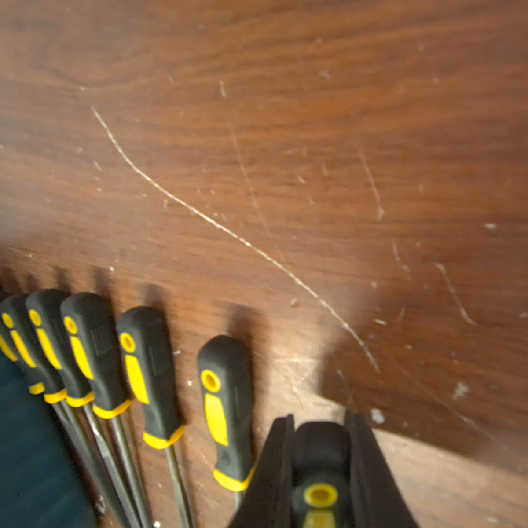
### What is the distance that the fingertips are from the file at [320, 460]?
2.3 centimeters.

